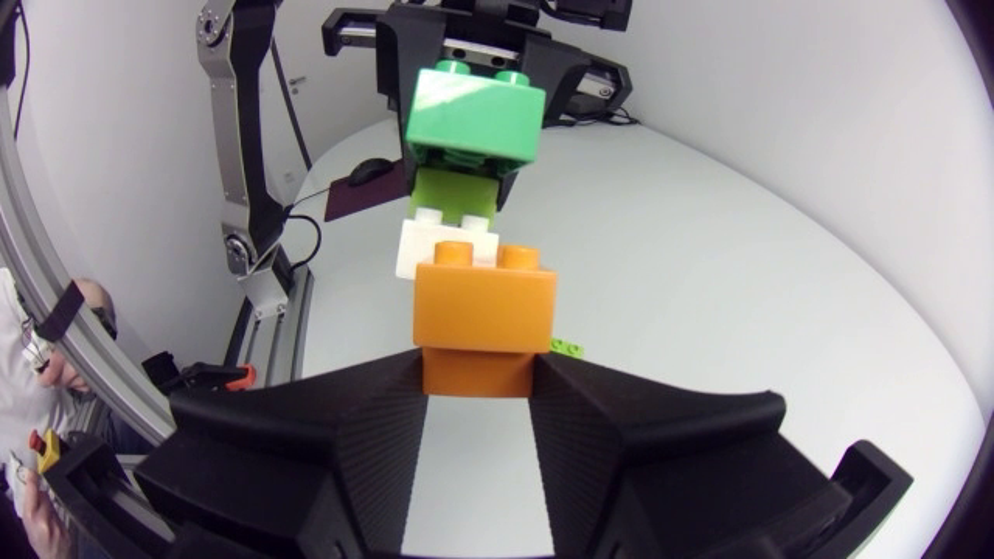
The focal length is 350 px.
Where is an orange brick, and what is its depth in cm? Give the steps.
Location: (485, 308)
Edges: (416, 293), (554, 302)
Apparent size = sqrt((554 - 416)^2 + (302 - 293)^2) = 138 px
Physical size: about 3.6 cm
Depth = focal length * physical size / apparent size = 350 * 3.6 / 138 = 9.1 cm
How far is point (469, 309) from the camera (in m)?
0.091
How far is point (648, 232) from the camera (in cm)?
49.0
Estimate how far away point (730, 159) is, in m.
0.638
